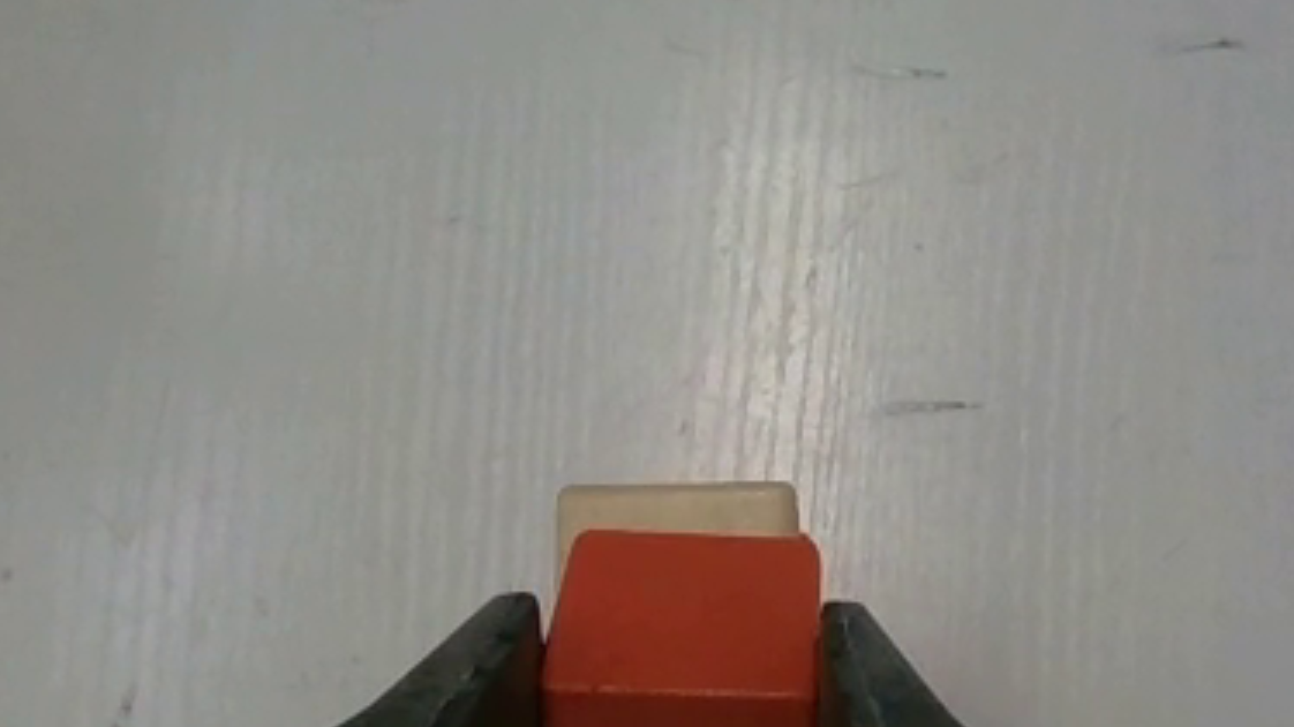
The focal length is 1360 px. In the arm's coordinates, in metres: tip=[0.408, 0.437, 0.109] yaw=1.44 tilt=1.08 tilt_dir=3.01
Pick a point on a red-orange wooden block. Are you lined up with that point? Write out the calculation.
Red-orange wooden block: at (679, 649)
Where the gripper would land if lowered vertically: (676, 632)
Offset right in the picture ≈ 0.001 m
Offset up in the picture ≈ -0.002 m
Picture right, in the arm's axes = (cos(yaw), sin(yaw)) = (cos(1.44), sin(1.44)) = (0.130, 0.991)
Picture up, in the arm's axes = (-sin(yaw), cos(yaw)) = (-0.991, 0.130)
Move = offset right × picture right + offset up × picture up = 0.001 × (0.130, 0.991) + (-0.002) × (-0.991, 0.130) = (0.002, 0.001) m
New position = tip + move = (0.408, 0.437) + (0.002, 0.001) = (0.410, 0.438) m
Length of the move = √(0.002² + 0.001²) = 0.002 m
Lined up (within 0.02 m)? 0.002 < 0.02, so yes
